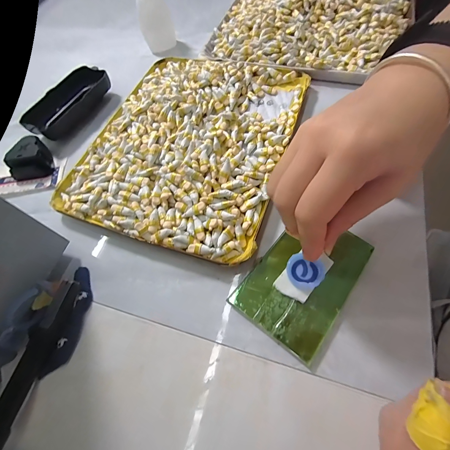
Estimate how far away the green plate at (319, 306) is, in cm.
19.1
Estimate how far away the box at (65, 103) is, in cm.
30.9
